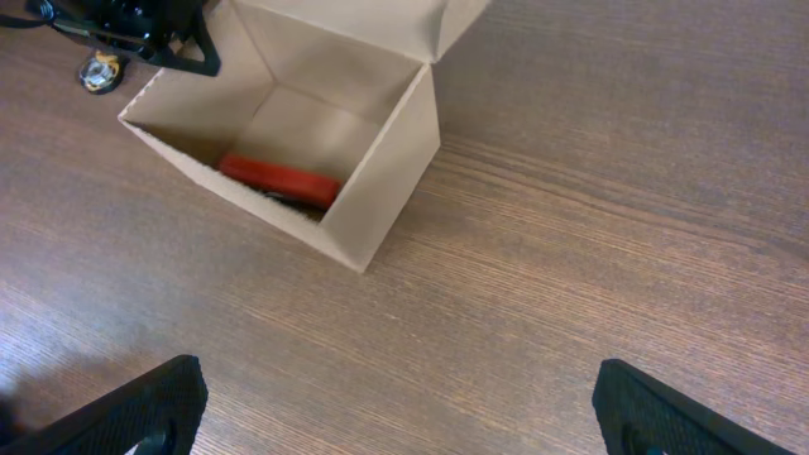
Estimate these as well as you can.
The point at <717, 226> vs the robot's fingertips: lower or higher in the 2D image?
In the 2D image, the point at <717, 226> appears higher than the robot's fingertips.
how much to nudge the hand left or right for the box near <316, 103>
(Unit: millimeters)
Roughly 86 mm left for the box near <316, 103>.
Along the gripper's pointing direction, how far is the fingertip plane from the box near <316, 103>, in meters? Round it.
Looks like 0.35 m.
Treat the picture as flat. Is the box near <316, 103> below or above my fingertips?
The box near <316, 103> appears above the fingertips in the picture.
